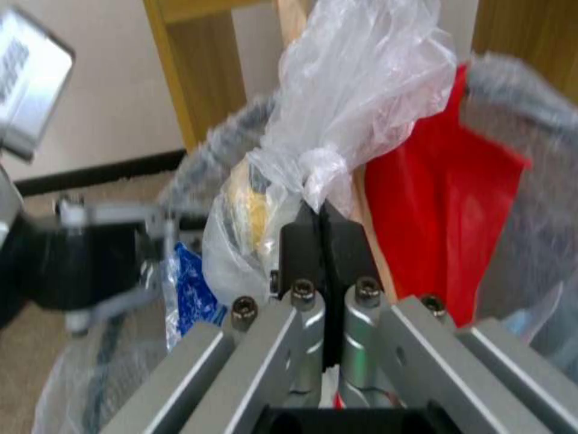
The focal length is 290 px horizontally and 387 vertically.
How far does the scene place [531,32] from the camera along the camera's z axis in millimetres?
513

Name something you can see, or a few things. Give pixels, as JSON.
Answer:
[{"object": "clear plastic bag", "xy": [355, 90]}, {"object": "red wrapper", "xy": [439, 199]}]

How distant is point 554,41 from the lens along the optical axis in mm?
480

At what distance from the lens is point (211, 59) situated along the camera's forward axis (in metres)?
0.39

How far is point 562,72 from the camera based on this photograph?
0.48m

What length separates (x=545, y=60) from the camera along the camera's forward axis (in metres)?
0.50

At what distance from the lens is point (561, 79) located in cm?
48.1
